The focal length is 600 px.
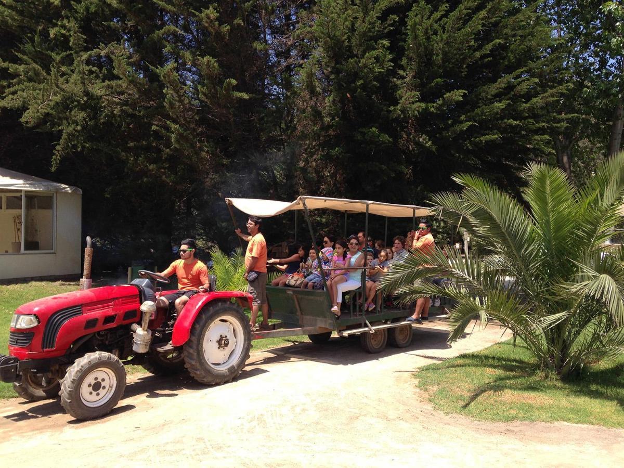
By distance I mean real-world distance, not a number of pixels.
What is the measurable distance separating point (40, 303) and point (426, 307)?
651cm

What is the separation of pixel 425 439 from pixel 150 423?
275 centimetres

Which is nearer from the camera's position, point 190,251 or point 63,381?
point 63,381

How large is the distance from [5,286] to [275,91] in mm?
8941

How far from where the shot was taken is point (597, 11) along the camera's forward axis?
18859mm

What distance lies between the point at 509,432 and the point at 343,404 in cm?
182

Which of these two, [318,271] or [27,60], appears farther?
[27,60]

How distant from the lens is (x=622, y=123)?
19.8 meters

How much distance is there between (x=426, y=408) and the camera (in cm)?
684

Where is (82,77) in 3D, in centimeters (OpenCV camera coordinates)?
(-631, -431, 1652)

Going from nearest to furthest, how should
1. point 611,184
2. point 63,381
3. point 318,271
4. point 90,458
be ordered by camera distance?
point 90,458 < point 63,381 < point 611,184 < point 318,271

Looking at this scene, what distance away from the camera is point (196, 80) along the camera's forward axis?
1658 centimetres

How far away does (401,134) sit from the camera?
14.9 meters

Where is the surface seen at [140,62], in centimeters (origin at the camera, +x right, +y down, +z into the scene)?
(-498, -498, 1741)

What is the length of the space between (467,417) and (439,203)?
3.11 meters

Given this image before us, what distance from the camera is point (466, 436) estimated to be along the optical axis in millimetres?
5875

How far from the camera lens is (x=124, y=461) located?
16.6 feet

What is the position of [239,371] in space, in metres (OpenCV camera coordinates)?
(-0.95, 1.79, 7.84)

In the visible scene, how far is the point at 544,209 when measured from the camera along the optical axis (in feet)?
25.5

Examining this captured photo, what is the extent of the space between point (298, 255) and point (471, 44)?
23.8ft

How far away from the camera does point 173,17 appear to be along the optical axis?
685 inches

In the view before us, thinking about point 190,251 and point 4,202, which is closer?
point 190,251

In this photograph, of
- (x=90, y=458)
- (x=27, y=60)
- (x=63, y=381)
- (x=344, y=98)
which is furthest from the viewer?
(x=27, y=60)
